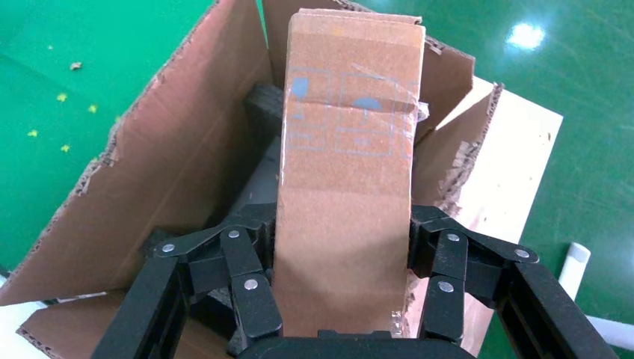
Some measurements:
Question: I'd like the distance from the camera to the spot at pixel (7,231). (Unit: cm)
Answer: About 46.8 centimetres

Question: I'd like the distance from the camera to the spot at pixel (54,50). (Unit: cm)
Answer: About 51.7 centimetres

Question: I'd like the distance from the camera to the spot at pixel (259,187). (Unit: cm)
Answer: About 54.2 centimetres

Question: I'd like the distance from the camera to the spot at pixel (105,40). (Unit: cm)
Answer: About 52.1 centimetres

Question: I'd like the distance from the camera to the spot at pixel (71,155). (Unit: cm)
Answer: About 49.0 centimetres

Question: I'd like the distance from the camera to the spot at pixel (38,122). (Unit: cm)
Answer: About 49.7 centimetres

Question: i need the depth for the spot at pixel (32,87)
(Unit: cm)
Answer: About 50.6 centimetres

